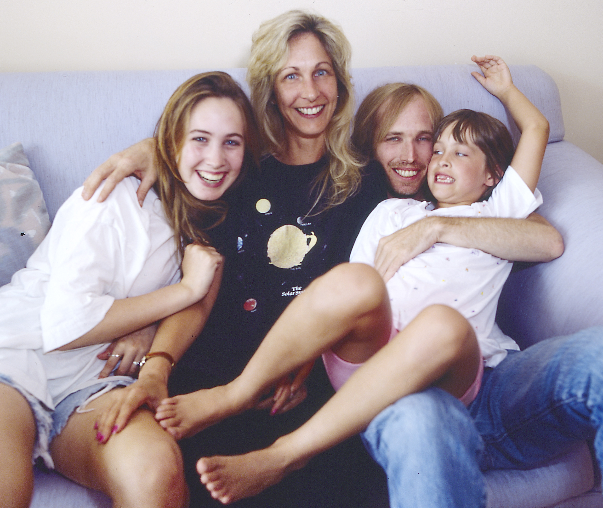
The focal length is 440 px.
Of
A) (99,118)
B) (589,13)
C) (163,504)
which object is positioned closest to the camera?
(163,504)

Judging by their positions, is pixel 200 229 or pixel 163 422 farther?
pixel 200 229

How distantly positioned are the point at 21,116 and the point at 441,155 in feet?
3.65

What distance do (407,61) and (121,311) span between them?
1.28 metres

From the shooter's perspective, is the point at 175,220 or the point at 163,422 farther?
the point at 175,220

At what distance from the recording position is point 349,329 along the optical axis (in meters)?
0.80

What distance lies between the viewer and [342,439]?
2.56 feet

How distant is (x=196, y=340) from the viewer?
1073 millimetres

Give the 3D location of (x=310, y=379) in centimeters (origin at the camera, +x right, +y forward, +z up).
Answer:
(2, 101, -29)

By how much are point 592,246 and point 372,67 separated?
0.80 metres

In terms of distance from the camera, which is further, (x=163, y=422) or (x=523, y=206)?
(x=523, y=206)

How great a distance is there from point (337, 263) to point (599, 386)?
24.4 inches

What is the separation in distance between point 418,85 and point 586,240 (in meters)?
0.64

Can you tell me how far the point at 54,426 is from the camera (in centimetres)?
85

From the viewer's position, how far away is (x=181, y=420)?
84 cm

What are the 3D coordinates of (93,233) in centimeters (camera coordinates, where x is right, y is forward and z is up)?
(-43, 91, 4)

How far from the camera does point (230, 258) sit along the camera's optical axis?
44.4 inches

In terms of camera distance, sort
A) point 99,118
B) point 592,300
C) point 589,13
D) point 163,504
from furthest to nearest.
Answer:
point 589,13 → point 99,118 → point 592,300 → point 163,504

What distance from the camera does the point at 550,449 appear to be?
82 centimetres

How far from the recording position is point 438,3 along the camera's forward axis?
1517 millimetres

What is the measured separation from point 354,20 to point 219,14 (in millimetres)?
444

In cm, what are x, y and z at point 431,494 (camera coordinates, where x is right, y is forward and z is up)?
(19, 63, -34)

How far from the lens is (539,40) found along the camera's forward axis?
1.63 meters
